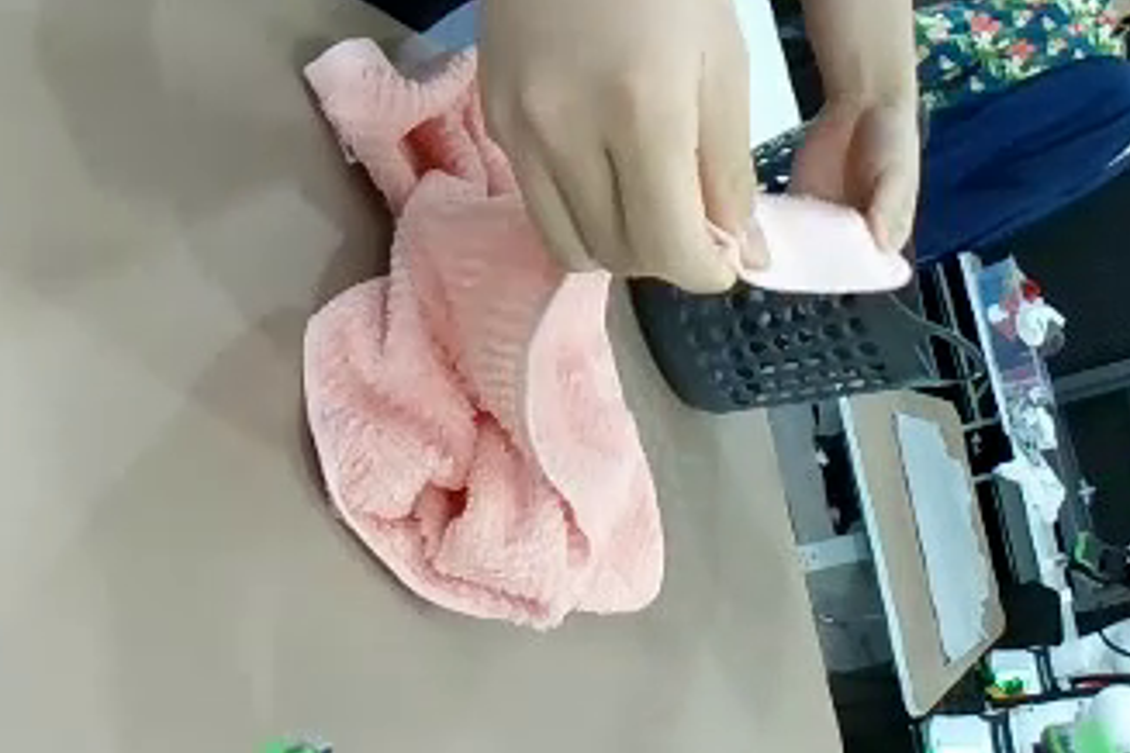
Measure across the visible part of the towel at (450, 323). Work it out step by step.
Physical span ~ 31.8 cm
Opposite edges: (395, 70), (517, 623)
Apparent span = sqrt((517 - 395)**2 + (623 - 70)**2) = 566 px
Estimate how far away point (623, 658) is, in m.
0.814
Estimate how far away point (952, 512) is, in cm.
263.5
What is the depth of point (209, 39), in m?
0.560
